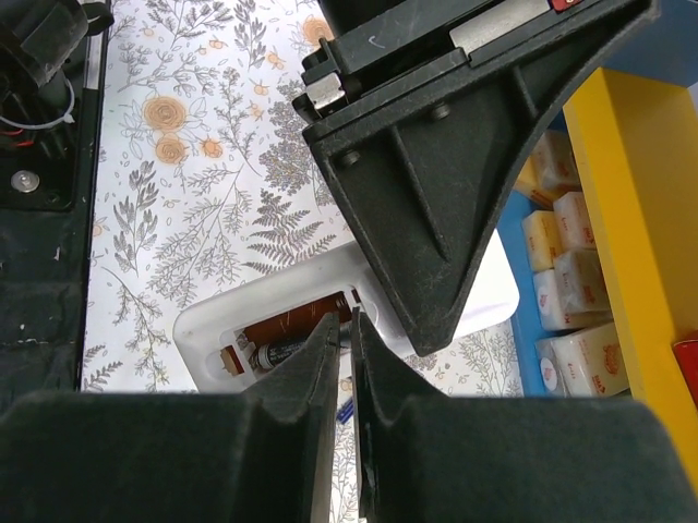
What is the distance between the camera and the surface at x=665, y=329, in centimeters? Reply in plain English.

The distance between the lens and the surface at x=665, y=329 is 37.9 cm.

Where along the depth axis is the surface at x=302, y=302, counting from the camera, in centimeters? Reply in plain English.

From the viewpoint of this photo, the surface at x=302, y=302 is 15.8 cm away.

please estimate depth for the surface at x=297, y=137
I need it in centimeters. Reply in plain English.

The camera is separated from the surface at x=297, y=137 by 46.8 cm.

